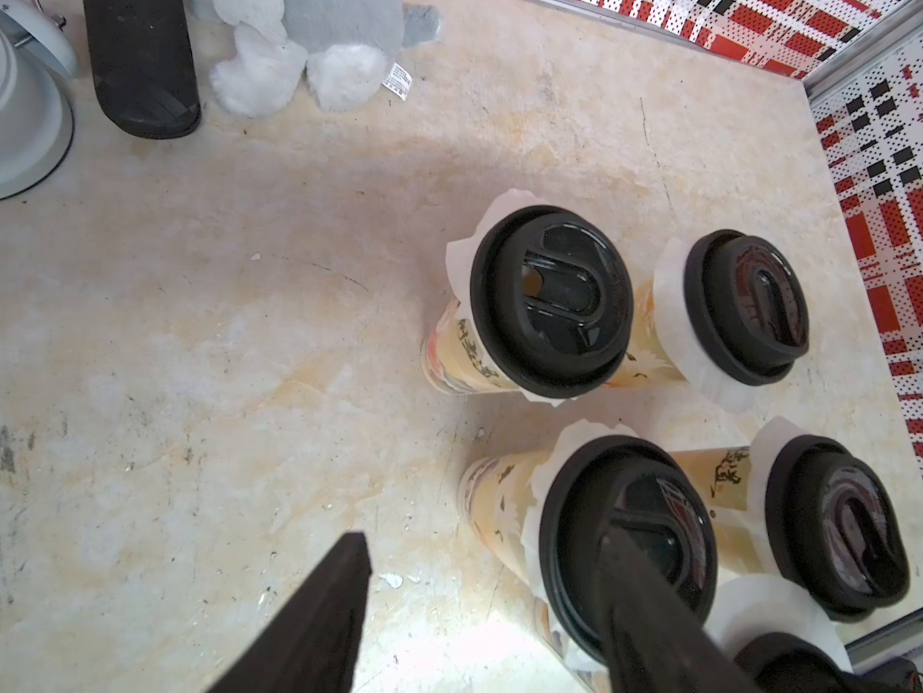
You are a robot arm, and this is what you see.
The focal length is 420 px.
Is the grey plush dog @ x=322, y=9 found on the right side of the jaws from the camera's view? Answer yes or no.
No

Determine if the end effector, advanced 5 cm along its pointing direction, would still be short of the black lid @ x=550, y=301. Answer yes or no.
Yes

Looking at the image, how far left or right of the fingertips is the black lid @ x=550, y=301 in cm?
3.2 to the right

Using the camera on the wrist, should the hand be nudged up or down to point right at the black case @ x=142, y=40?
up

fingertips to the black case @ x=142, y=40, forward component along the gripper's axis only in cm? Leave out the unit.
28.7

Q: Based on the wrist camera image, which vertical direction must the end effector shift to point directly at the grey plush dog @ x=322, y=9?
up

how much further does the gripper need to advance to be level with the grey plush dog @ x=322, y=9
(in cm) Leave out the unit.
28.9

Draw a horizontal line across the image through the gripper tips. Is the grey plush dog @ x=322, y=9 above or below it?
Above

